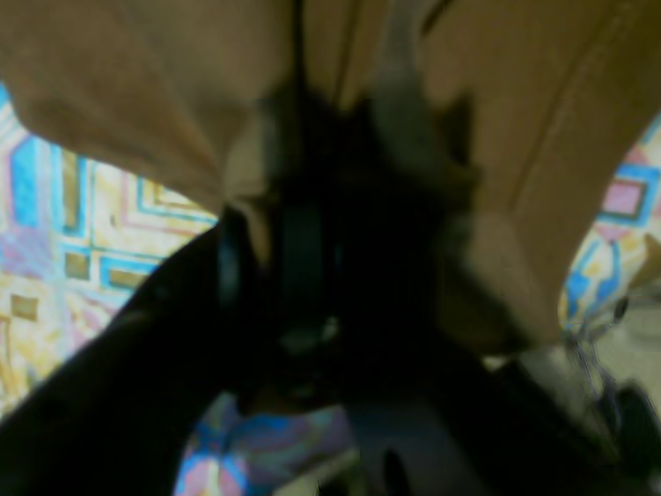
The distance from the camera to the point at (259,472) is 0.136 meters.
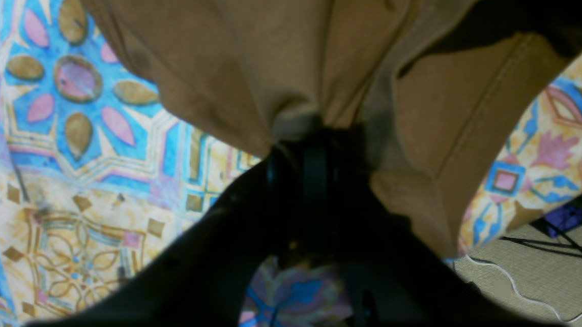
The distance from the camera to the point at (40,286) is 0.133 meters.
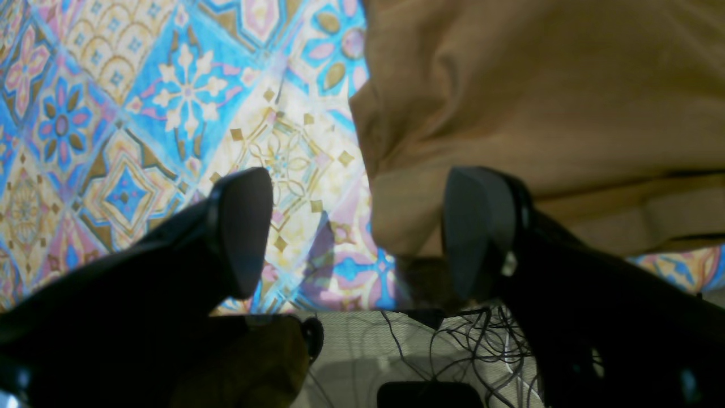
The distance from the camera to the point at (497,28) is 0.146 meters.
